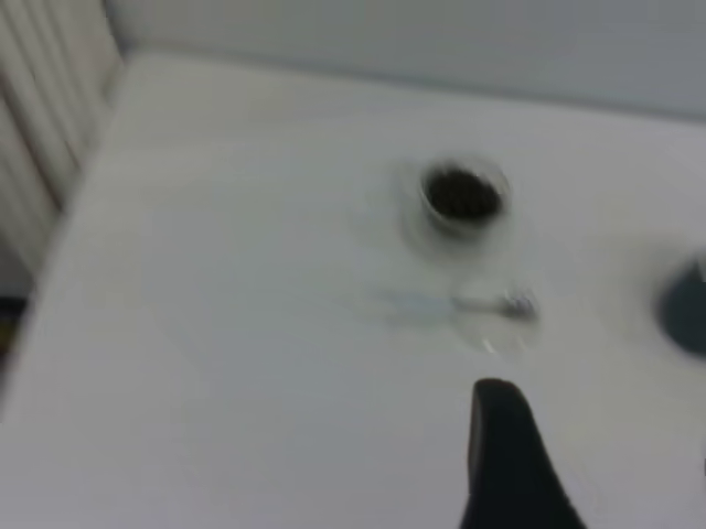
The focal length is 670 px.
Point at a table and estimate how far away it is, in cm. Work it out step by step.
Pixel: (221, 331)
Edge pixels: (39, 290), (662, 290)
Span in pixels = 662 - 39 = 623 px
Actual span ≈ 60.0 cm
Distance = focal length · actual span / span in pixels = 670 · 60.0 / 623 = 64.5 cm
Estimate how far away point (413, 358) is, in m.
0.624
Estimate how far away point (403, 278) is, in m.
0.667
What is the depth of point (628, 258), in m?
0.694
